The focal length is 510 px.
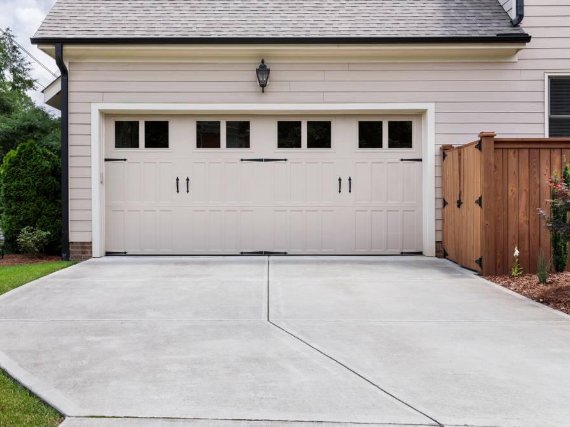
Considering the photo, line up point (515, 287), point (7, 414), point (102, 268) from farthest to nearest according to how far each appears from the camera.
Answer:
point (102, 268) → point (515, 287) → point (7, 414)

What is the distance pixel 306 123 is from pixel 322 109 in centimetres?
40

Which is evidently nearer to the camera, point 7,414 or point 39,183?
point 7,414

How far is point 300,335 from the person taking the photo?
3.92 meters

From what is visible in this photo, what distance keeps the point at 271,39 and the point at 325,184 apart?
8.06 ft

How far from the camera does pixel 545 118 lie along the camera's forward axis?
820 centimetres

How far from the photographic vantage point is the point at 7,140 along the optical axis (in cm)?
2358

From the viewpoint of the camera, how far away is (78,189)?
8.11 metres

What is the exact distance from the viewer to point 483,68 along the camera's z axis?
324 inches

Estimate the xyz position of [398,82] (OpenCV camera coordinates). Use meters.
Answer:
(1.83, -2.12, 8.24)

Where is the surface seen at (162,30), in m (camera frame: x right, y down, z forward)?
(-1.97, -2.94, 8.15)

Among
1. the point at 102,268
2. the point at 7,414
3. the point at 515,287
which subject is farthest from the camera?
the point at 102,268

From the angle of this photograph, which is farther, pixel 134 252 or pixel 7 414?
pixel 134 252

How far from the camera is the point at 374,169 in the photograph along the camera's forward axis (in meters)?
8.45

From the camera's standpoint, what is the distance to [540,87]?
27.0 feet

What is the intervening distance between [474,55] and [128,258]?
6.46 metres

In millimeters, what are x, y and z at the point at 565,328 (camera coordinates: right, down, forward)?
(2283, 939, 4150)

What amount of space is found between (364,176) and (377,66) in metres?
1.77

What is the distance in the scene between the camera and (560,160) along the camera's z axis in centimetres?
651

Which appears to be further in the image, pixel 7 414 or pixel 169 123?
pixel 169 123

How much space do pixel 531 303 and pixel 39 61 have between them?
32.9 metres

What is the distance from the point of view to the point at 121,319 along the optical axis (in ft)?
14.4

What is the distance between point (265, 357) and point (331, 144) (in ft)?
18.2
